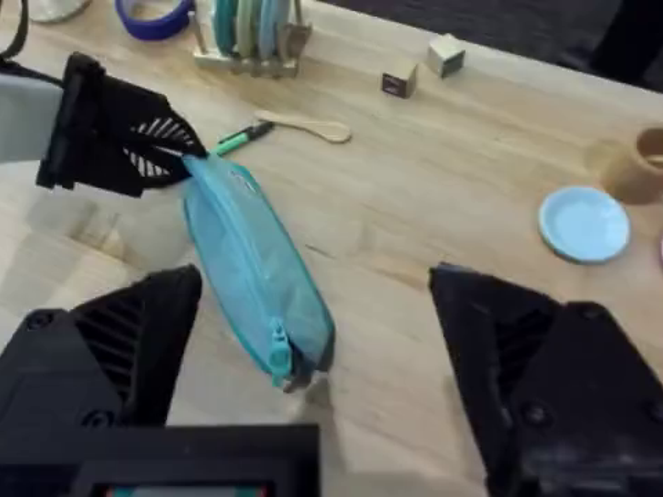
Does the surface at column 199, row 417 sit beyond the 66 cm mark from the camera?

No

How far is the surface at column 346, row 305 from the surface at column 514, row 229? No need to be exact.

The straight-line distance between the surface at column 346, row 305 and the surface at column 514, row 229 is 18 cm.

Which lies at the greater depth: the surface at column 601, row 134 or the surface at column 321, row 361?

When the surface at column 601, row 134 and the surface at column 321, row 361 are compared by camera distance, the farther is the surface at column 601, row 134.

